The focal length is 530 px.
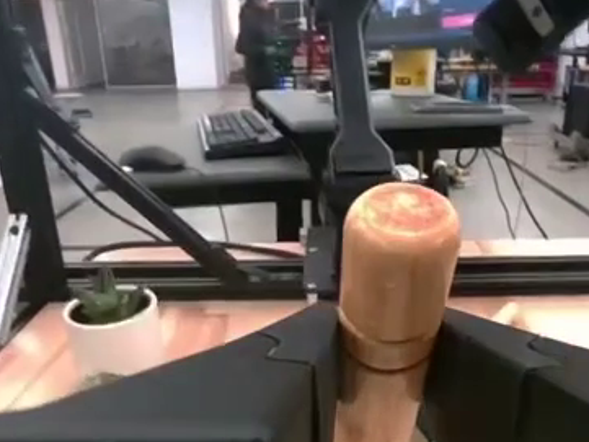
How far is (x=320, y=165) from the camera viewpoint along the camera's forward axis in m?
0.937

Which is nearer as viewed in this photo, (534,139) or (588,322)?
(588,322)

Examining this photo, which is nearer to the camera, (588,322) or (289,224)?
(588,322)

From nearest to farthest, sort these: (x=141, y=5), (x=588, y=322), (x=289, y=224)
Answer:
(x=588, y=322) → (x=289, y=224) → (x=141, y=5)

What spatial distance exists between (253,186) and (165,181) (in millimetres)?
145

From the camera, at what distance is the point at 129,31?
194.16 inches

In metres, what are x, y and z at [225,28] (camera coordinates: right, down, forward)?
(-0.621, -1.769, 4.972)

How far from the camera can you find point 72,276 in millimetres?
661

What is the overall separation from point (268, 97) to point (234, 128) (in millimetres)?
195

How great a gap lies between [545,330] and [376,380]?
0.506 m

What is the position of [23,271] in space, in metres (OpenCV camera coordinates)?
(-0.300, 0.057, 0.605)

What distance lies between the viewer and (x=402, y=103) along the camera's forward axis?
1.122 m

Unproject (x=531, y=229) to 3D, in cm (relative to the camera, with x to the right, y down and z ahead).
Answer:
(148.7, 5.1, 323.2)

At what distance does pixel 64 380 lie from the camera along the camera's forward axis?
48.2 cm

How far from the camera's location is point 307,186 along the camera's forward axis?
0.935 m

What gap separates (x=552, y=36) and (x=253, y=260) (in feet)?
1.533

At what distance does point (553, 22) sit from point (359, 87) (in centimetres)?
27.0

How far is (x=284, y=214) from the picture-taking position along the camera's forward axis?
0.974 m

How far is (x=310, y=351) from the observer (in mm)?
68

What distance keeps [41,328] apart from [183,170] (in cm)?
41.9

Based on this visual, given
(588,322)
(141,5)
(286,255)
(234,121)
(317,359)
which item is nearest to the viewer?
(317,359)

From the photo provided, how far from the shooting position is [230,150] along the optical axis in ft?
3.351
